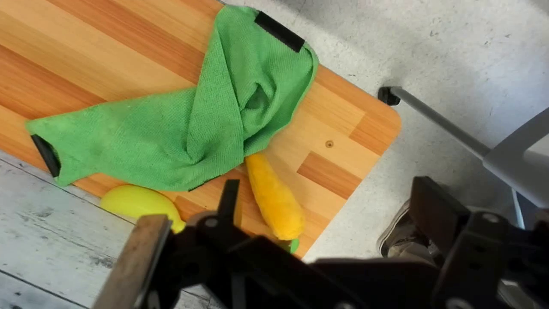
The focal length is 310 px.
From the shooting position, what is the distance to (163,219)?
0.113 meters

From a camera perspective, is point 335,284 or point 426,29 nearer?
point 335,284

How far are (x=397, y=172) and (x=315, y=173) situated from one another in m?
0.800

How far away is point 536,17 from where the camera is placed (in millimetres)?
843

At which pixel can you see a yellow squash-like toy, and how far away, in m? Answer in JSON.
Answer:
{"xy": [139, 202], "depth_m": 0.334}

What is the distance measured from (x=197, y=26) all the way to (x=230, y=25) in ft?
0.117

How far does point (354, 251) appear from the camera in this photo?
3.922ft

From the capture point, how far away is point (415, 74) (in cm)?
91.4

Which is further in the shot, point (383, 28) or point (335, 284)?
point (383, 28)

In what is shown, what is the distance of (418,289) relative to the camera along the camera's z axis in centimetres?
8.5

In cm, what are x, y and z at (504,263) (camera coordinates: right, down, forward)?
(6.4, 3.0, 8.7)

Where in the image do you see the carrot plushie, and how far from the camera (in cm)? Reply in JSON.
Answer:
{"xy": [275, 197], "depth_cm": 31.5}

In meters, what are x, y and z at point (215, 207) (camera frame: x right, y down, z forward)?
(-0.068, 0.060, 0.361)

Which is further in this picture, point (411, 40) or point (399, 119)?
point (411, 40)

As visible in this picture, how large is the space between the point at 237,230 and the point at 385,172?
3.346 ft

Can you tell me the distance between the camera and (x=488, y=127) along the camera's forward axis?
3.189 ft

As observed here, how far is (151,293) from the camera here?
0.082 meters

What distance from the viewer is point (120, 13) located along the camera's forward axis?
11.46 inches

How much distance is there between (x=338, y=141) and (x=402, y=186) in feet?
2.757
